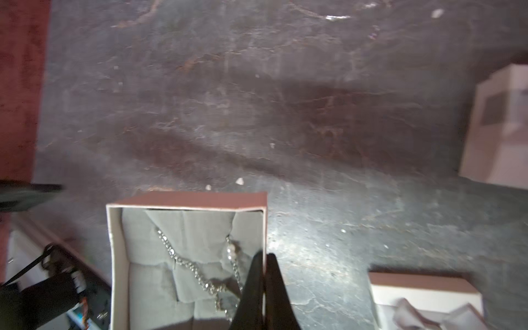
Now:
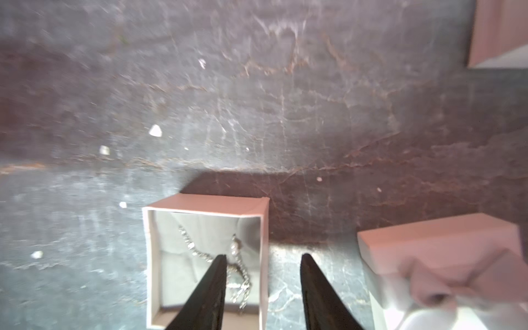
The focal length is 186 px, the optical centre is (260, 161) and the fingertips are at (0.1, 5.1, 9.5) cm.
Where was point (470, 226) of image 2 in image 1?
[449, 287]
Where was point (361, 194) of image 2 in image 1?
[372, 246]
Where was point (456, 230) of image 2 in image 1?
[438, 287]
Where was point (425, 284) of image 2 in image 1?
[408, 318]
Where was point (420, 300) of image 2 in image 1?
[401, 327]
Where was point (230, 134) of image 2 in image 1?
[286, 191]
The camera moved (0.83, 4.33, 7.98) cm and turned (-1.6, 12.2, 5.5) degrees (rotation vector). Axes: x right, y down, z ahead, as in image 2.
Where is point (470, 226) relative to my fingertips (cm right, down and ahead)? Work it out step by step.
Same point in image 1: (449, 287)
Lens distortion: small
With the camera's turn undone = (449, 287) rotated by (1.6, -12.2, -5.5) degrees = (388, 246)
Shift in x = 388 − 470 = -82 px
Pixels from centre = 388 − 260 = 128 px
Depth = (focal length × move right − pixels from centre × move ahead) / shift = (186 × 0.83 − 128 × 7.98) / (-82) = (154.38 − 1021.44) / (-82) = -867.06 / (-82) = 10.6 cm
Right of the camera ≈ 12.0 cm
Down from the camera ≈ 3.5 cm
Offset = (right, down, depth) − fingertips = (12.0, 3.5, 10.6) − (0.1, 5.1, 9.5) = (11.9, -1.6, 1.1) cm
Between the fingers? no
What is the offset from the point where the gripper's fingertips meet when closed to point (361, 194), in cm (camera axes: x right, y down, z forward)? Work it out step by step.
Same point in image 1: (372, 246)
Lens distortion: small
With the camera's turn undone = (372, 246) rotated by (1.6, -12.2, -5.5) degrees = (329, 224)
Shift in x = 329 − 361 = -32 px
Pixels from centre = 329 − 260 = 69 px
Depth = (focal length × move right − pixels from centre × move ahead) / shift = (186 × 0.83 − 69 × 7.98) / (-32) = (154.38 − 550.62) / (-32) = -396.24 / (-32) = 12.4 cm
Right of the camera = (x − centre x) × depth / focal length = (361 − 260) × 12.4 / 186 = 6.7 cm
Down from the camera = (y − centre y) × depth / focal length = (194 − 161) × 12.4 / 186 = 2.2 cm
Offset = (right, down, depth) − fingertips = (6.7, 2.2, 12.4) − (0.1, 5.1, 9.5) = (6.6, -2.9, 2.9) cm
Between the fingers? no
